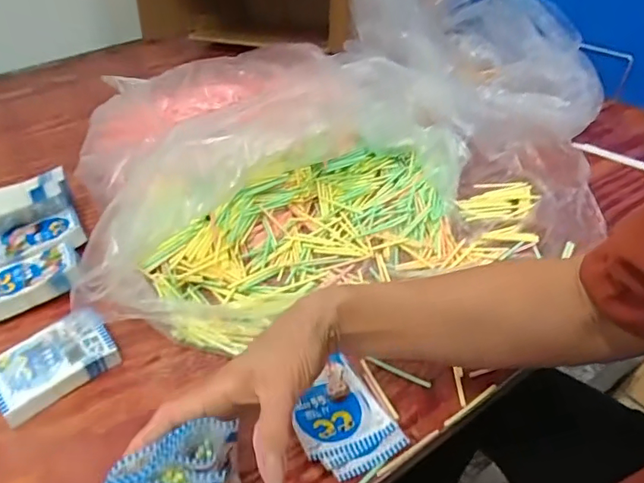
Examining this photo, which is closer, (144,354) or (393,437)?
(393,437)

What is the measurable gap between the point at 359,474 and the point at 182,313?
0.204m

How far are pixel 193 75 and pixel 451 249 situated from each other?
43.5cm

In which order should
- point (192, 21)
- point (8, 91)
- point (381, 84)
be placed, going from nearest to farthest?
point (381, 84), point (8, 91), point (192, 21)

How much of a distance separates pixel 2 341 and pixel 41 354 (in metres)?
0.084

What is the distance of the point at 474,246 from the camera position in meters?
0.541

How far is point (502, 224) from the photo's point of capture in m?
0.571

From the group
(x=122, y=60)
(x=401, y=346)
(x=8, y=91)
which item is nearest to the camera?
(x=401, y=346)

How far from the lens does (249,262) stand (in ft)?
1.733

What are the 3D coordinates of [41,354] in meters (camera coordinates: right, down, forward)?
(-0.260, 0.105, 0.408)

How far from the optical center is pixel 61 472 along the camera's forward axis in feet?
1.165

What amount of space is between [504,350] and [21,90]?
1023mm

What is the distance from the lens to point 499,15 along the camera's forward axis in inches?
33.99

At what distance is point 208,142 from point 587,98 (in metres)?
0.564

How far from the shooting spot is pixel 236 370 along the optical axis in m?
0.294

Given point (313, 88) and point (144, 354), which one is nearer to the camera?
point (144, 354)

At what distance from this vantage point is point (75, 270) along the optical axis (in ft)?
1.609

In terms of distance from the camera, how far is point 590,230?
544 mm

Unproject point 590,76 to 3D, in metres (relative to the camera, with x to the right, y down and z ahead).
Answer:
(0.383, -0.237, 0.709)

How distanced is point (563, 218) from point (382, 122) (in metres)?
0.244

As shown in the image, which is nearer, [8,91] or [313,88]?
[313,88]

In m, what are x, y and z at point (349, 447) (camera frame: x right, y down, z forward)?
(0.020, 0.163, 0.371)

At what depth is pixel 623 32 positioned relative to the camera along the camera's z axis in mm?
796
